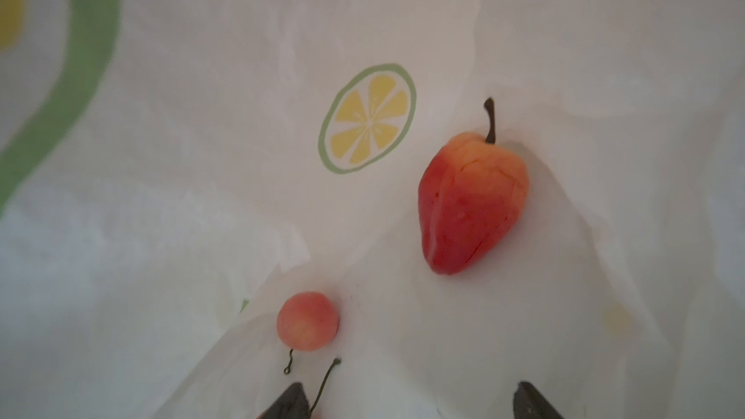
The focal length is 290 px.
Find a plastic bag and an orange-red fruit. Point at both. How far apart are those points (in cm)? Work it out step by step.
Plastic bag: pixel (638, 301), depth ≈ 12.2 cm
Orange-red fruit: pixel (308, 315), depth ≈ 20.0 cm
Difference across the image ≈ 16.5 cm
Depth difference = 20.0 - 12.2 = 7.8 cm
Straight-line distance = √(difference across the image² + depth difference²) = √(16.5² + 7.8²) = 18.3 cm
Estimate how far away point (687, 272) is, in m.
0.12
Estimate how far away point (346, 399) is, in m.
0.19
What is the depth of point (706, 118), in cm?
12.9
